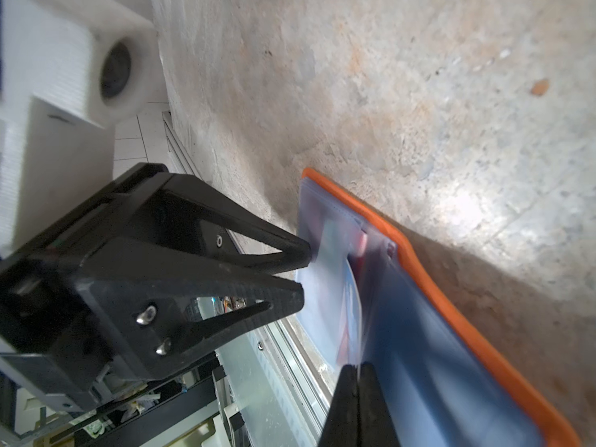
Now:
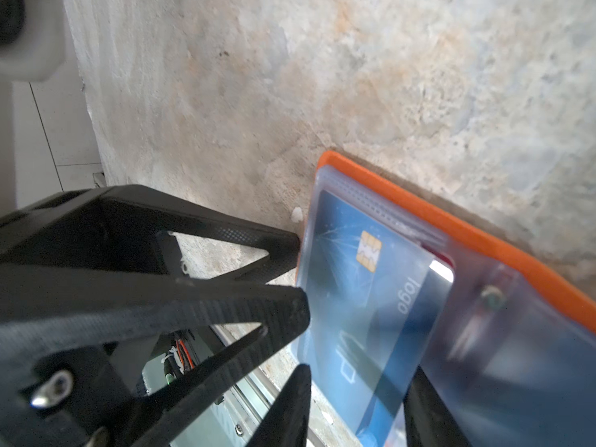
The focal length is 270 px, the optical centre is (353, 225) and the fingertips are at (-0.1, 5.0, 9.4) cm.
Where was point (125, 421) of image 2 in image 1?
[180, 337]
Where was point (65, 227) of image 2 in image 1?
[142, 211]
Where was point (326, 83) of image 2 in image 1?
[340, 107]
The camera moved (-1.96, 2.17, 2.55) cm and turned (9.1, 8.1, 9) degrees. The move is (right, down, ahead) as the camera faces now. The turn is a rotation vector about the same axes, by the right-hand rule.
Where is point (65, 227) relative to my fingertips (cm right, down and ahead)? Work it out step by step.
In image 1: (142, 211)
Lens distortion: small, but non-square pixels can throw off triangulation
Estimated depth ≈ 8.8 cm
Right of the camera = (x - centre x) · depth / focal length = (65 - 353) · 8.8 / 270 = -9.4 cm
Down from the camera = (y - centre y) · depth / focal length = (227 - 225) · 8.8 / 270 = 0.1 cm
From the fingertips = (right, down, depth) - fingertips = (-9.4, 0.1, 8.8) - (-0.1, 5.0, 9.4) = (-9.3, -4.9, -0.6) cm
Between the fingers? no
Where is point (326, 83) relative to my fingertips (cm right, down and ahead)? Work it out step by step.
In image 1: (340, 107)
Lens distortion: small
Without the rotation = (340, 107) rotated by (-9.1, -8.1, -9) degrees = (288, 159)
Parallax in y = 159 - 83 = 76 px
Pixels from centre = 159 - 225 = -66 px
Depth = (focal length · move down - pixels from centre · move ahead) / parallax = (270 · 2.17 - (-66) · 2.55) / 76 = (585.9 - (-168.3)) / 76 = 754.2 / 76 = 9.9 cm
Right of the camera ≈ -1.0 cm
Down from the camera ≈ -4.9 cm
From the fingertips = (right, down, depth) - fingertips = (-1.0, -4.9, 9.9) - (-0.1, 5.0, 9.4) = (-0.9, -9.9, 0.5) cm
Between the fingers? no
